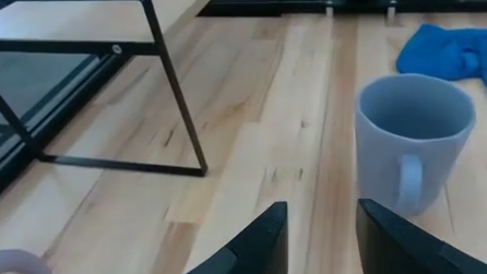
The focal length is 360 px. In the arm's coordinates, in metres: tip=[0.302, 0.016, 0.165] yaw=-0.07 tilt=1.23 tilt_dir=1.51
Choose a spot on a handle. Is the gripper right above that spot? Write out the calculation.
Handle: pixel (411, 165)
Going straight down, the gripper lands: below the picture
Gap right in the picture ~ 0.070 m
Gap up in the picture ~ 0.110 m
Picture right, in the arm's axes = (cos(yaw), sin(yaw)) = (cos(-0.07), sin(-0.07)) = (0.998, -0.070)
Picture up, in the arm's axes = (-sin(yaw), cos(yaw)) = (0.070, 0.998)
Move = gap right * picture right + gap up * picture up = 0.070 * (0.998, -0.070) + 0.110 * (0.070, 0.998) = (0.078, 0.105) m
New position = tip + move = (0.302, 0.016) + (0.078, 0.105) = (0.380, 0.121) m
Distance to move = sqrt(0.078**2 + 0.105**2) = 0.131 m
Lined up (within 0.02 m)? 0.131 >= 0.02, so no
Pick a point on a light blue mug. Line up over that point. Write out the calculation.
Light blue mug: pixel (416, 111)
Going straight down, the gripper lands: below the picture
Gap right in the picture ~ 0.099 m
Gap up in the picture ~ 0.191 m
Picture right, in the arm's axes = (cos(yaw), sin(yaw)) = (cos(-0.07), sin(-0.07)) = (0.998, -0.070)
Picture up, in the arm's axes = (-sin(yaw), cos(yaw)) = (0.070, 0.998)
Move = gap right * picture right + gap up * picture up = 0.099 * (0.998, -0.070) + 0.191 * (0.070, 0.998) = (0.112, 0.184) m
New position = tip + move = (0.302, 0.016) + (0.112, 0.184) = (0.414, 0.200) m
Distance to move = sqrt(0.112**2 + 0.184**2) = 0.215 m
Lined up before the move (within 0.02 m)? 0.215 >= 0.02, so no
